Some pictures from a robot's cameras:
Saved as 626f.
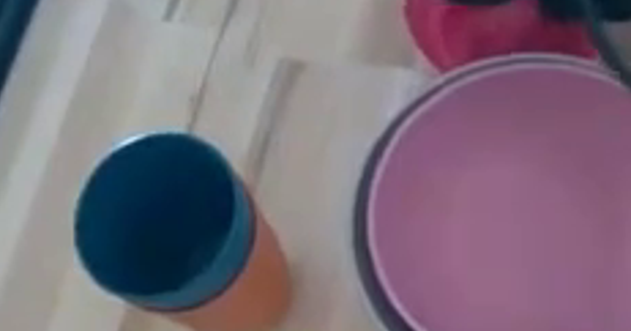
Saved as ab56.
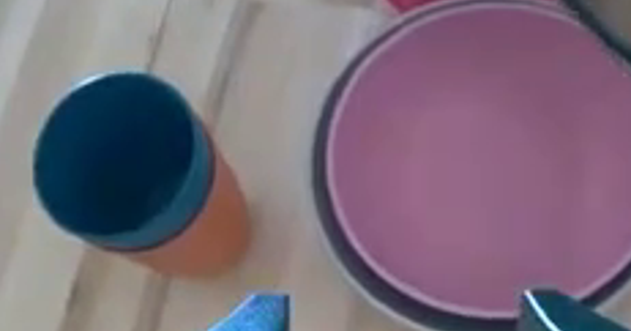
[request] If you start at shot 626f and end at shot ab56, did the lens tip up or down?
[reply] down
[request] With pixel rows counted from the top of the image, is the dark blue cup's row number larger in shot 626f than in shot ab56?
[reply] yes
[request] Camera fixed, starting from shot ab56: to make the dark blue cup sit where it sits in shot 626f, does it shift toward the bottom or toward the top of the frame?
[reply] toward the bottom
